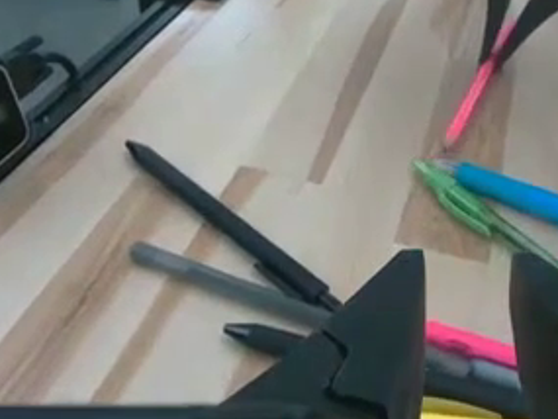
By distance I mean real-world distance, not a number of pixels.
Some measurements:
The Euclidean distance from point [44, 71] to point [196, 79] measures 8cm.
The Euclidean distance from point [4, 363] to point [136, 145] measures 12cm.
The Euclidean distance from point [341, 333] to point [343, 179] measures 26cm.
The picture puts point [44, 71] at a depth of 36cm.
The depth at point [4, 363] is 26cm.
